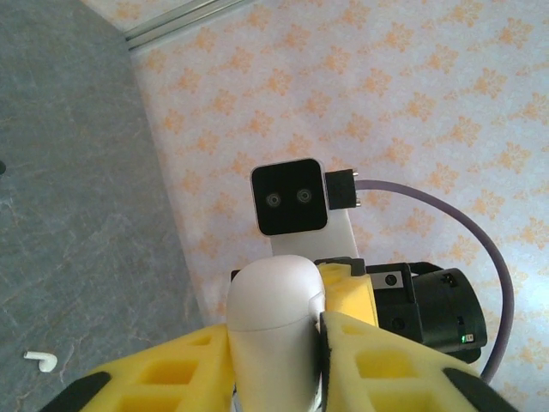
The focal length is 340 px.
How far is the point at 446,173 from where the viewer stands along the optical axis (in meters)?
0.636

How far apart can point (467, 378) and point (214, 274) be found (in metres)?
0.704

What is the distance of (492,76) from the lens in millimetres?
616

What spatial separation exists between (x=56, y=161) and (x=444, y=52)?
0.679 meters

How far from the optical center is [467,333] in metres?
0.220

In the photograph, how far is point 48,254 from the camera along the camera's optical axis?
384 mm

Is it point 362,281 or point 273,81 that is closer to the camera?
point 362,281

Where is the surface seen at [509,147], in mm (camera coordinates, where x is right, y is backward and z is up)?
(440, -613, 109)

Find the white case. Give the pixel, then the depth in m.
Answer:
(274, 308), 0.082 m

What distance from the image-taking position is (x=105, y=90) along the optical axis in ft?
1.919

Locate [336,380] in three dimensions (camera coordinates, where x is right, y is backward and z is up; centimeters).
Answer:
(1.3, -6.4, -3.3)

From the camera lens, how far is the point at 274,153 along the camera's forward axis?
0.703m

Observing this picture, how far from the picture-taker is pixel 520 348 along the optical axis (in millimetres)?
619

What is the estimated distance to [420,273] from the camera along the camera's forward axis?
0.875 feet

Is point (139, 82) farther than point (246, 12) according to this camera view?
Yes

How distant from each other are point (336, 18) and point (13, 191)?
0.626 meters

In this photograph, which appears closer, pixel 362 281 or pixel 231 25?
pixel 362 281

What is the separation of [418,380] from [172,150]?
0.748 meters
